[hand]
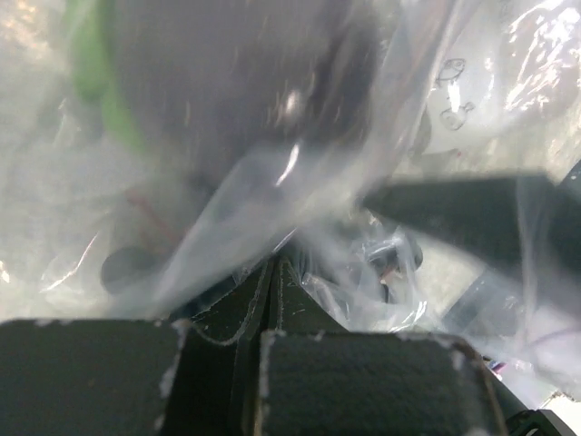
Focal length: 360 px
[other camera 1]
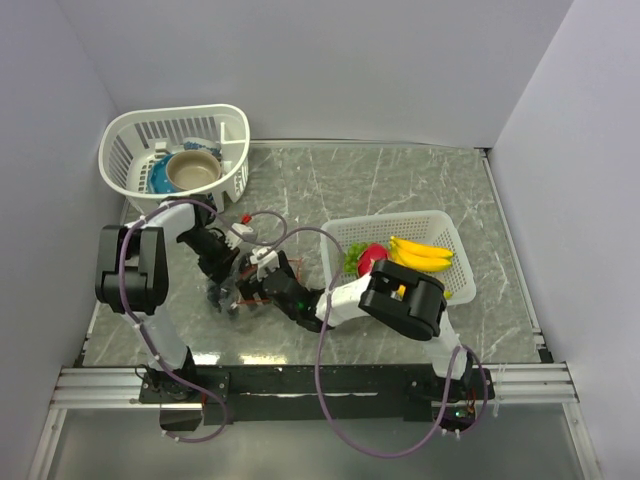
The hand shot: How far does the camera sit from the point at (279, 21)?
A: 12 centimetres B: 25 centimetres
A: 12 centimetres

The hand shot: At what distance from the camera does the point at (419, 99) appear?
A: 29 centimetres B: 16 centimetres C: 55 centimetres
B: 16 centimetres

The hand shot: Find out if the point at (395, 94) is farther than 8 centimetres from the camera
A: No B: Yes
B: Yes

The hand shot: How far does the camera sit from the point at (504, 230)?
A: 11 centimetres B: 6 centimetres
A: 11 centimetres

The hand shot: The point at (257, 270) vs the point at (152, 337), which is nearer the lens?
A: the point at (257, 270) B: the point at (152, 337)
B: the point at (152, 337)

